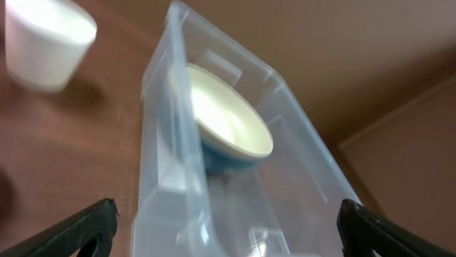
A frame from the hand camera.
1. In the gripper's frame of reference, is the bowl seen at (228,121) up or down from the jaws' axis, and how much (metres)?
Shift 0.104 m down.
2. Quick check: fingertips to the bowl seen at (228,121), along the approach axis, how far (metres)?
Looks like 0.320 m.
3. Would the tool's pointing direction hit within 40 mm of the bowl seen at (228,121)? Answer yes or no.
no
